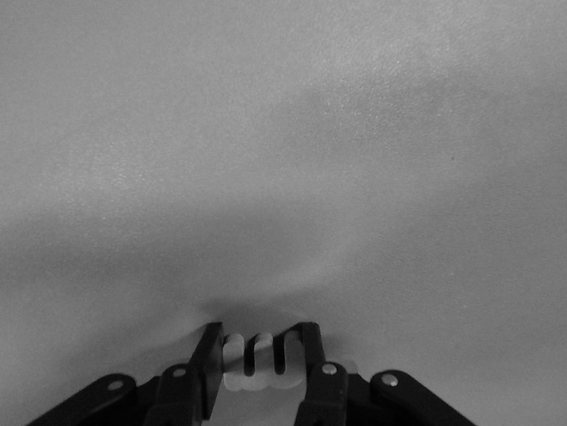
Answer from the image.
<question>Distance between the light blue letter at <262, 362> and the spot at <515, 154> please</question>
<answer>About 14 cm</answer>
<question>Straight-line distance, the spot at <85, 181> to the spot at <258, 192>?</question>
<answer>About 7 cm</answer>
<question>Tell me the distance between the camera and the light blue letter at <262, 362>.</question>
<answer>About 15 cm</answer>
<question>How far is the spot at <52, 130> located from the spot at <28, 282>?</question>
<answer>About 7 cm</answer>
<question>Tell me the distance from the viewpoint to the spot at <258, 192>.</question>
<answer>About 15 cm</answer>
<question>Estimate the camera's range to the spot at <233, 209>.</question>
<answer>About 15 cm</answer>
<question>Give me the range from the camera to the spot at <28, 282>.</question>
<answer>About 15 cm</answer>
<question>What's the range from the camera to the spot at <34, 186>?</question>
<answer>About 14 cm</answer>
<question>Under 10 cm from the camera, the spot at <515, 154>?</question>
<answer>No</answer>
